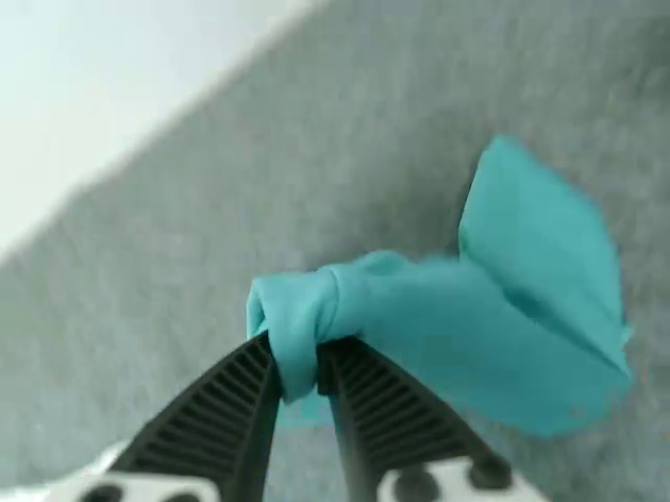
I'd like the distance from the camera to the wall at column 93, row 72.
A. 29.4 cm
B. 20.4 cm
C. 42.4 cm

C.

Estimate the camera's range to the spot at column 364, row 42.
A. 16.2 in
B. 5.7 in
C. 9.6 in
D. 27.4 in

A.

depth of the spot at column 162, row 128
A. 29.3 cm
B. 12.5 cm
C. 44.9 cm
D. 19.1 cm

C.

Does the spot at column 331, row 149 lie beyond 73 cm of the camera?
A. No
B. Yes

A.

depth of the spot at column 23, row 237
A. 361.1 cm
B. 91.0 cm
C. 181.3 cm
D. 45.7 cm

D.

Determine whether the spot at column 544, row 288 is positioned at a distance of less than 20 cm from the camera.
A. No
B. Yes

A.

